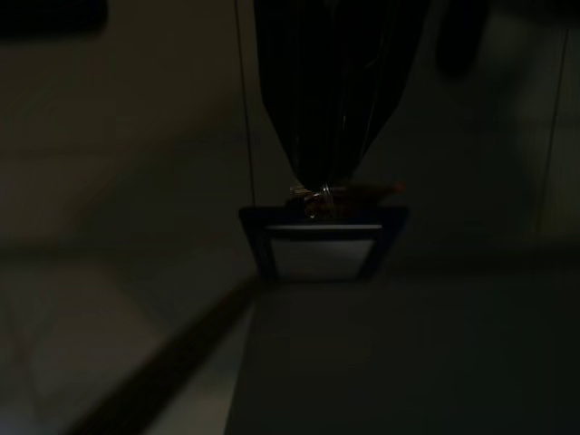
Query: Depth to the spot at pixel (565, 57), please.
A) 125 cm
B) 62 cm
Result: B) 62 cm
Query: Say the depth of the spot at pixel (39, 387).
A) 193 cm
B) 385 cm
C) 97 cm
D) 48 cm
Result: C) 97 cm
Query: How far does the camera sit from the spot at pixel (550, 82)?
A) 116 cm
B) 214 cm
C) 392 cm
D) 63 cm
Result: D) 63 cm
